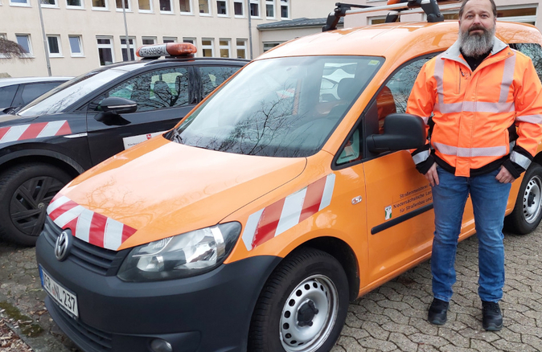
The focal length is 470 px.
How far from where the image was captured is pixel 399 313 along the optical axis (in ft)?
9.81

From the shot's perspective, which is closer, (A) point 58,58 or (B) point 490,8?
(B) point 490,8

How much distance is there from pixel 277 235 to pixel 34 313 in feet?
6.61

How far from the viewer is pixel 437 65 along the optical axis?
2.63 meters

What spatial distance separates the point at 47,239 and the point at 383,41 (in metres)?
2.23

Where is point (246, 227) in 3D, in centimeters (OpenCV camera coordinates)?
(-11, 23, 204)

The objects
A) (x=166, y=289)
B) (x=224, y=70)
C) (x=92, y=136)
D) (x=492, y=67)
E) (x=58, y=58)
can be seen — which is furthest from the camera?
(x=58, y=58)

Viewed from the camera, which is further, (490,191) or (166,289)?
(490,191)

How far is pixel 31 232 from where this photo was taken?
418 centimetres

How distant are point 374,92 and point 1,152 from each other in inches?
125

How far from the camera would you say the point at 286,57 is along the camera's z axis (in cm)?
320

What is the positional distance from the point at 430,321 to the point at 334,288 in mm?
812

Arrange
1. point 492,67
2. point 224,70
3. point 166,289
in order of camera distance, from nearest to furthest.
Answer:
point 166,289, point 492,67, point 224,70

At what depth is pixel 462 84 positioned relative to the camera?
255cm

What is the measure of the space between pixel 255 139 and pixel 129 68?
281 cm

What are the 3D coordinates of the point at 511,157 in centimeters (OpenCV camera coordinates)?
(130, -10, 252)

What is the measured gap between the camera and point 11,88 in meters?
6.95

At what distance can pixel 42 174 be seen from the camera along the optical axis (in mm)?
4171

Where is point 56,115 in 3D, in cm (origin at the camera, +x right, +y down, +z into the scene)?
(-197, -56, 432)

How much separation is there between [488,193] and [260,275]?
4.74ft

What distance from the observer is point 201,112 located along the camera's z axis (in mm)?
3284

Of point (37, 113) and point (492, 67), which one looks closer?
point (492, 67)

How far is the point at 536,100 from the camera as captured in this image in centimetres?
247
